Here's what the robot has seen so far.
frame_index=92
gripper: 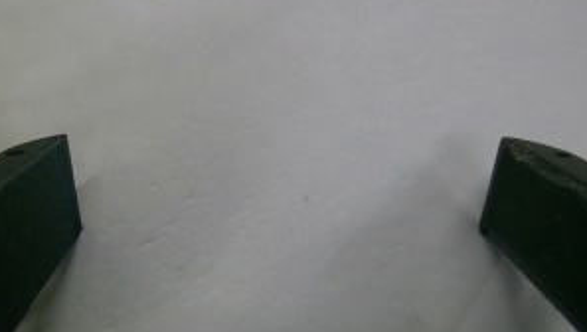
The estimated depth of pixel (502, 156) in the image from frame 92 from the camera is 8.2 cm.
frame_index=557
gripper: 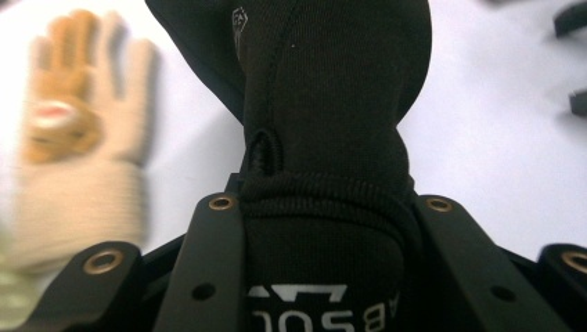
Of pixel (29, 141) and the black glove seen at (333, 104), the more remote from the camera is pixel (29, 141).
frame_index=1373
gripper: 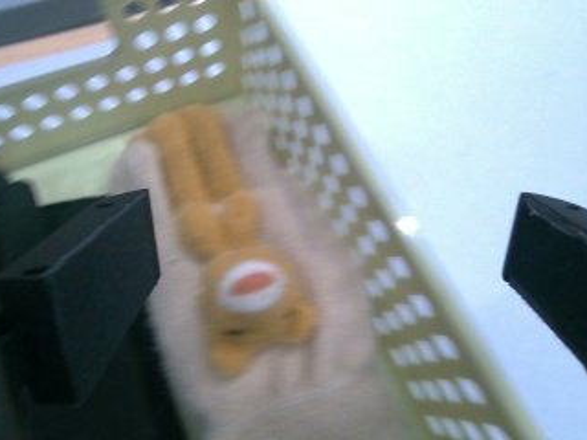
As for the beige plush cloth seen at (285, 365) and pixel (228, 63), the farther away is pixel (228, 63).
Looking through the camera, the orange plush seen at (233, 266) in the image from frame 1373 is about 17.4 cm away.
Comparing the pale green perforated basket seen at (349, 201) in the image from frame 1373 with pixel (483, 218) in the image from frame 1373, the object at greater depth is pixel (483, 218) in the image from frame 1373.
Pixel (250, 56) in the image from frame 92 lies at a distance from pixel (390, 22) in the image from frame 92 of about 4.2 cm.
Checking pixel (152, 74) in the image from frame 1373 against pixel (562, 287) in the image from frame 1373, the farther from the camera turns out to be pixel (152, 74) in the image from frame 1373.
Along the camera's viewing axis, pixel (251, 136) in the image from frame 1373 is 22.5 cm out.
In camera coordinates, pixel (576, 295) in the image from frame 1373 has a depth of 7.4 cm.
